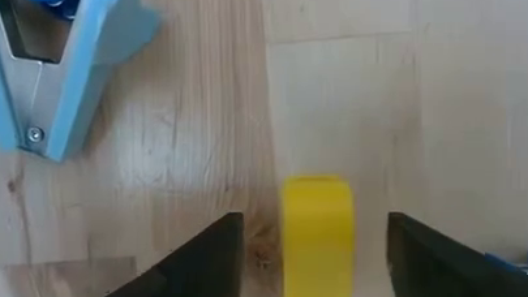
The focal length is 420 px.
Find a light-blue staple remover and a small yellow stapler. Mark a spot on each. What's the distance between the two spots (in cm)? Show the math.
Light-blue staple remover: pixel (35, 48), depth ≈ 12.0 cm
Small yellow stapler: pixel (314, 242), depth ≈ 10.4 cm
Difference across the image ≈ 9.4 cm
Depth difference = 12.0 - 10.4 = 1.6 cm
Straight-line distance = √(difference across the image² + depth difference²) = √(9.4² + 1.6²) = 9.5 cm
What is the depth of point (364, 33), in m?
0.124
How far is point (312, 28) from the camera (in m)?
0.124
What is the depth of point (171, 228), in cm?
12.5
